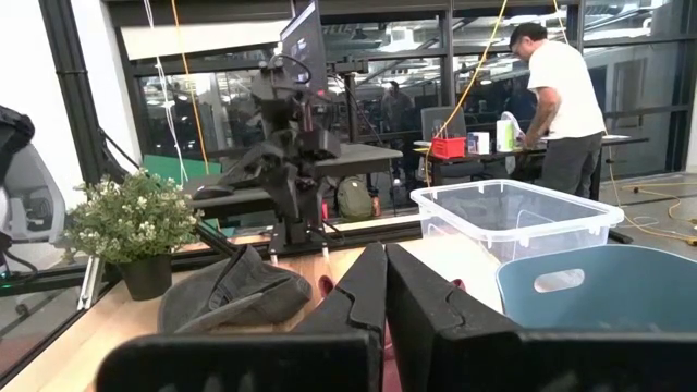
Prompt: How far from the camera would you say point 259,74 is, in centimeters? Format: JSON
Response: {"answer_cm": 53.1}

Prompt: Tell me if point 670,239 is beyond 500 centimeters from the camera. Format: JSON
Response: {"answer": false}

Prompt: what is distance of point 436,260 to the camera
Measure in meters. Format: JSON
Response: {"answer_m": 0.531}

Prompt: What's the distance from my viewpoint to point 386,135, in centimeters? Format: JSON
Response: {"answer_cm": 364.6}

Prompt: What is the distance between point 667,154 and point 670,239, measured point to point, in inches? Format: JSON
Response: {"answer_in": 85.6}

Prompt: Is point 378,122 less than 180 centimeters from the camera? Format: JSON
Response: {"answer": false}

